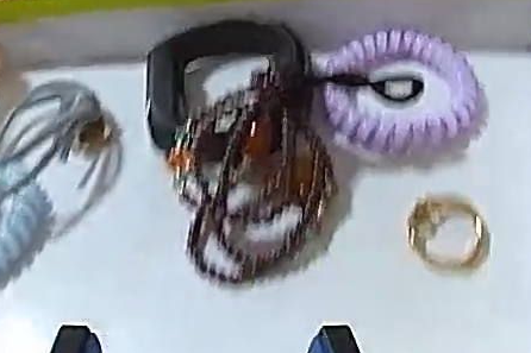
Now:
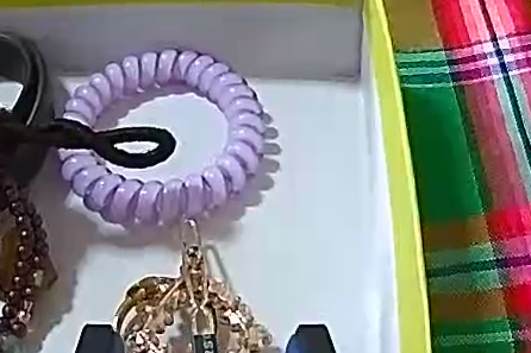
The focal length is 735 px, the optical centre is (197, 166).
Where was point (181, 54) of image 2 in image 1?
[405, 32]
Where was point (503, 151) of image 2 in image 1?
out of view
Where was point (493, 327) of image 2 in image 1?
out of view
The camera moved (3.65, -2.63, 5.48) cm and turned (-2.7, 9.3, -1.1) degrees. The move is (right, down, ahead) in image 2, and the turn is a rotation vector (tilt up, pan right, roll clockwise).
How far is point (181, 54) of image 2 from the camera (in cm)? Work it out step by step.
In image 1: (405, 32)
Lens distortion: too large to triangulate
Depth ≈ 19.1 cm
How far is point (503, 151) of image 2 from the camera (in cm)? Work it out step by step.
In image 1: out of view, so can't triangulate
Depth ≈ 17.2 cm
